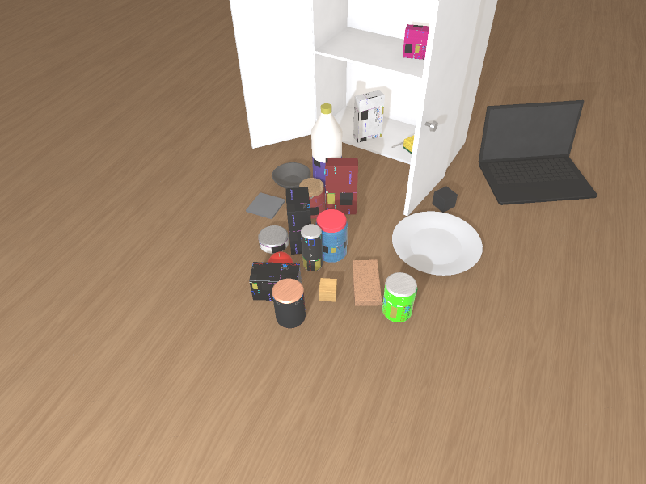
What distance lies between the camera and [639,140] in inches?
66.35

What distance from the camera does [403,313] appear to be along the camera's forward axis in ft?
3.766

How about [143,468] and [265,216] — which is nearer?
[143,468]

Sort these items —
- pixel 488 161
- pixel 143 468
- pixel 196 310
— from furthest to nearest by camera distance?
pixel 488 161, pixel 196 310, pixel 143 468

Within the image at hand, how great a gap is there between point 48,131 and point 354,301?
1.384m

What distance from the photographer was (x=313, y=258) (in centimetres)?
125.5

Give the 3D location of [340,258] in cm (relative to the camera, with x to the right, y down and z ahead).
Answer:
(4.9, 4.7, 131.1)

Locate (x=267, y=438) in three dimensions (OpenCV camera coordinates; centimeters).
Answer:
(-11.5, 40.5, 98.5)

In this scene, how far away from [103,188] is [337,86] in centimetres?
88.8

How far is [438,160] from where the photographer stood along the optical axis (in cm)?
144.6

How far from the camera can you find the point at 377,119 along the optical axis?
166.1 cm

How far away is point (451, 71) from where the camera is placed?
1.221 m

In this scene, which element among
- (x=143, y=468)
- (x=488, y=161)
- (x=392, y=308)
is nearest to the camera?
(x=143, y=468)

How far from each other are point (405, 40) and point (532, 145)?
54.3 cm

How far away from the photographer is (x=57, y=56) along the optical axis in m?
2.252

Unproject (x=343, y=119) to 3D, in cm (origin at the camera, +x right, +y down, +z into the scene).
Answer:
(7.6, -46.4, 180.6)

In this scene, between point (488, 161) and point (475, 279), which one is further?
point (488, 161)

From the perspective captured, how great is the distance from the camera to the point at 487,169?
5.156 ft

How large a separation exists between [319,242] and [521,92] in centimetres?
123.6

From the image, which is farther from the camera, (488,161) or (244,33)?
(488,161)

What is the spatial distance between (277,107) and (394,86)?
0.428 metres

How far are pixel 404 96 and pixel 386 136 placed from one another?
0.153 m

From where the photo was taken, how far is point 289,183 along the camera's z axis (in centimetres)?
155.2
